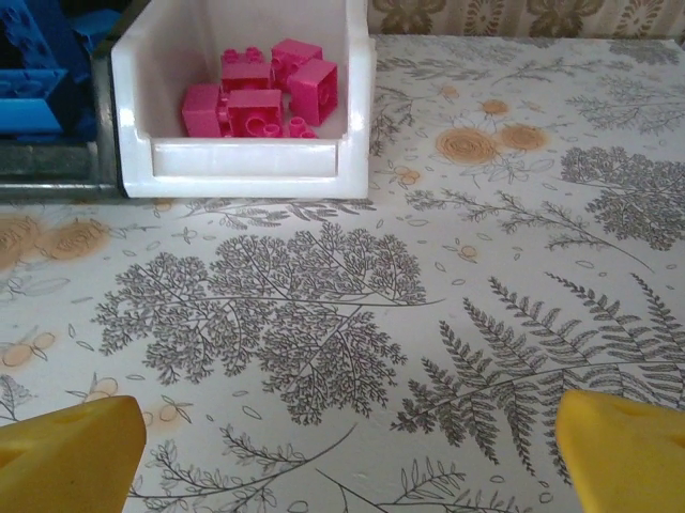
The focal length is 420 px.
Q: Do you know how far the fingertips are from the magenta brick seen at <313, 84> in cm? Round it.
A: 22 cm, roughly.
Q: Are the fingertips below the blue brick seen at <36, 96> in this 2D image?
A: Yes.
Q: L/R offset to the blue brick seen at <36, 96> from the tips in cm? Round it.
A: About 16 cm left, I think.
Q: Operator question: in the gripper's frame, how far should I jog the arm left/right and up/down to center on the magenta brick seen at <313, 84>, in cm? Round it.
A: The alignment correction needed for the magenta brick seen at <313, 84> in the gripper frame is 2 cm left and 6 cm up.
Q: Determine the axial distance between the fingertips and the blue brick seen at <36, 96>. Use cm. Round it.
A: The blue brick seen at <36, 96> is 16 cm ahead.
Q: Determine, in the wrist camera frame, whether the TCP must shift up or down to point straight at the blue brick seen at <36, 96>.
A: Shift up.
